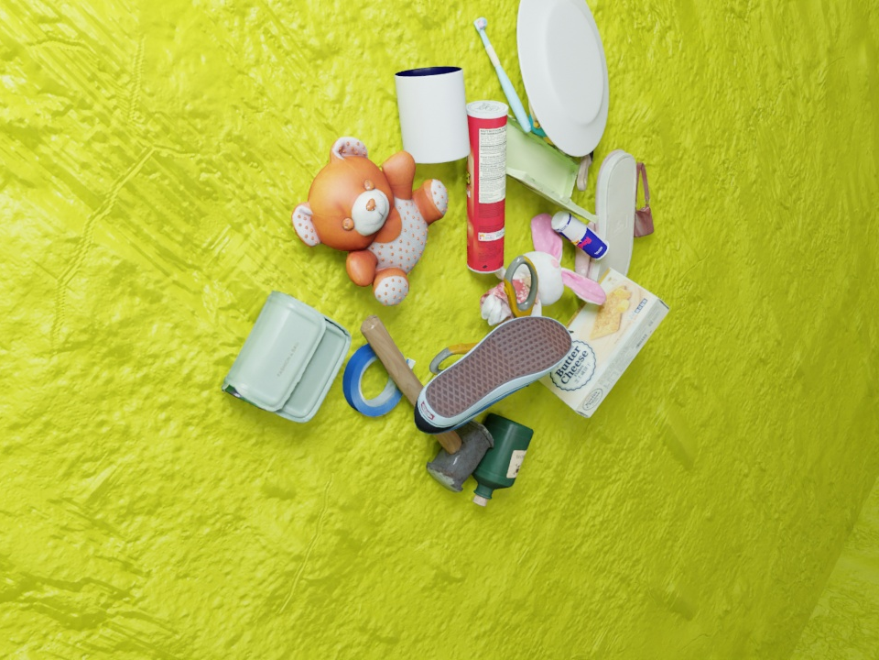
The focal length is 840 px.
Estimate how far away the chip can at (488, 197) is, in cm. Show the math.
Edge pixels: (486, 100), (486, 273)
Real size across the line of sight: about 22.0 cm
Size in pixels = 273 - 100 = 173 px
Distance = focal length * real size / size in pixels = 840 * 22.0 / 173 = 106.8 cm
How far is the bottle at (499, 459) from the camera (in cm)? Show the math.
Edge pixels: (511, 420), (480, 505)
Real size across the line of sight: about 13.4 cm
Size in pixels = sqrt((511 - 480)^2 + (505 - 420)^2) = 90 px
Distance = focal length * real size / size in pixels = 840 * 13.4 / 90 = 125.1 cm
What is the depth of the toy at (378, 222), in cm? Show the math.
Edge pixels: (414, 160), (347, 272)
Real size across the line of sight: about 14.6 cm
Size in pixels = sqrt((414 - 347)^2 + (272 - 160)^2) = 131 px
Distance = focal length * real size / size in pixels = 840 * 14.6 / 131 = 93.6 cm
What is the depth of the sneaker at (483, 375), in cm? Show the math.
Edge pixels: (414, 421), (568, 330)
Real size across the line of sight: about 23.1 cm
Size in pixels = sqrt((568 - 414)^2 + (421 - 330)^2) = 179 px
Distance = focal length * real size / size in pixels = 840 * 23.1 / 179 = 108.4 cm
